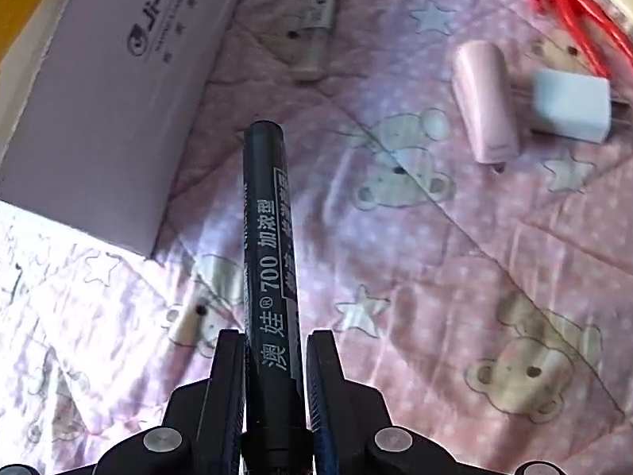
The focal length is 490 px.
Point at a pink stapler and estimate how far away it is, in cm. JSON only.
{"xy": [487, 102], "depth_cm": 21.1}
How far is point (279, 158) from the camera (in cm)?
15.0
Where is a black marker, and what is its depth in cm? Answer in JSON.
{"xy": [270, 249], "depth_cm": 12.8}
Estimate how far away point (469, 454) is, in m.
0.193
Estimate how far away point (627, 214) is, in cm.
19.7
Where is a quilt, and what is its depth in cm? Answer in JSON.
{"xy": [554, 288], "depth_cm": 20.3}
